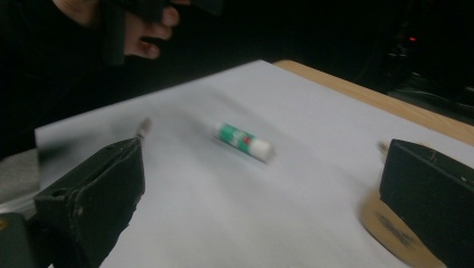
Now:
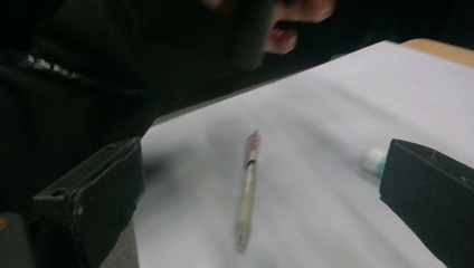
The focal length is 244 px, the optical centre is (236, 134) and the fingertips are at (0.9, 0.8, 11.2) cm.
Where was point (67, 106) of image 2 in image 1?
out of view
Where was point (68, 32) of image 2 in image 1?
out of view
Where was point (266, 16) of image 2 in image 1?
[118, 27]
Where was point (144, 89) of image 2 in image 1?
[42, 76]
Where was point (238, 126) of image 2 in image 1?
[139, 118]
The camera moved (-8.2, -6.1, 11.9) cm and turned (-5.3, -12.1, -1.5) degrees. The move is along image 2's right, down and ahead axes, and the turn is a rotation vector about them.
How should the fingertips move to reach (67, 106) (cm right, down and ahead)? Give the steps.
Match in image 1: out of view, so can't triangulate
Depth by eye ~ 17.3 cm
Right of the camera = (x - centre x) * depth / focal length = (67 - 236) * 17.3 / 244 = -12.0 cm
Down from the camera = (y - centre y) * depth / focal length = (106 - 134) * 17.3 / 244 = -2.0 cm
From the fingertips = (right, down, depth) - fingertips = (-12.0, -2.0, 17.3) - (0.9, 0.8, 11.2) = (-12.9, -2.8, 6.1) cm
Between the fingers? no
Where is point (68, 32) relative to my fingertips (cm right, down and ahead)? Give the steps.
Match in image 1: out of view, so can't triangulate
Depth by eye ~ 15.4 cm
Right of the camera = (x - centre x) * depth / focal length = (68 - 236) * 15.4 / 244 = -10.6 cm
Down from the camera = (y - centre y) * depth / focal length = (32 - 134) * 15.4 / 244 = -6.4 cm
From the fingertips = (right, down, depth) - fingertips = (-10.6, -6.4, 15.4) - (0.9, 0.8, 11.2) = (-11.5, -7.2, 4.2) cm
Between the fingers? no
